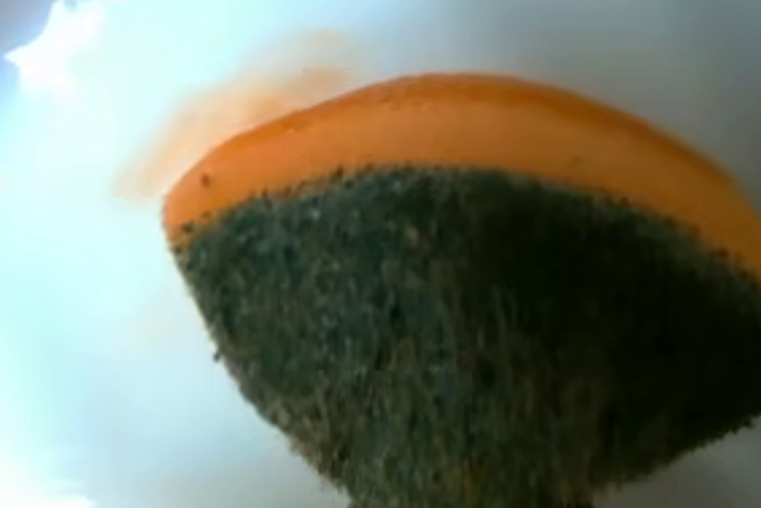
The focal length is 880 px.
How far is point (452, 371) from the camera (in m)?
0.072
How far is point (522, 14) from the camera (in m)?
0.094
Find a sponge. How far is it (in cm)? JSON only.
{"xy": [489, 274], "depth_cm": 7.4}
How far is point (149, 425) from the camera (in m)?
0.096
